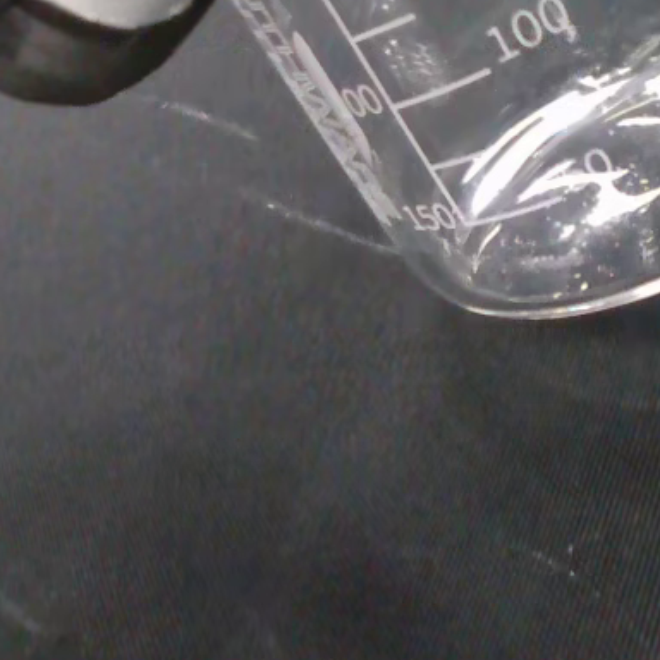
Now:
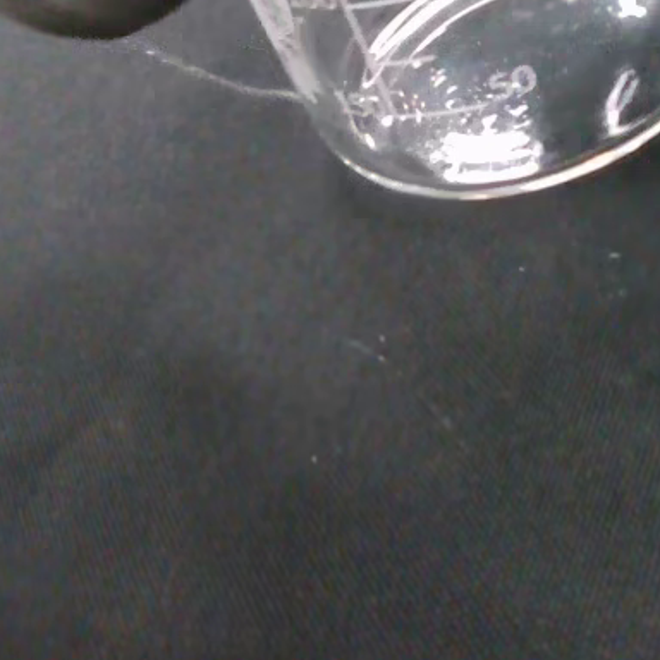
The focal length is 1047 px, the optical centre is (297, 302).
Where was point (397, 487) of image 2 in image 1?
out of view
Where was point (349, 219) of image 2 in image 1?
[513, 398]
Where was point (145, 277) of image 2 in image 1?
[284, 461]
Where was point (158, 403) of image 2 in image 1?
[312, 615]
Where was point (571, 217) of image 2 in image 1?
out of view
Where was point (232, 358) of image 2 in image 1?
[393, 563]
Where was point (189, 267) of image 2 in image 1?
[334, 450]
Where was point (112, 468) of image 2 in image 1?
out of view
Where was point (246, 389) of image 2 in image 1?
[413, 603]
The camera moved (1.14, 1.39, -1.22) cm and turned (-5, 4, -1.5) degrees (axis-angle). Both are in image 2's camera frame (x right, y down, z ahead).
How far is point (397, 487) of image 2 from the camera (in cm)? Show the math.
Same point in image 1: out of view, so can't triangulate
Estimated depth ~ 12.7 cm
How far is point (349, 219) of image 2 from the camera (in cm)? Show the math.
Same point in image 1: (513, 398)
Lens distortion: small
Without the rotation = (513, 398) rotated by (5, -4, 1.5) degrees = (436, 310)
Shift in y = 310 - 219 = 91 px
Pixels from centre = 310 - 302 = 8 px
Depth = (focal length * move down - pixels from centre * move ahead) / shift = (1047 * 1.39 - 8 * (-1.22)) / 91 = (1455.33 - (-9.76)) / 91 = 1465.09 / 91 = 16.1 cm
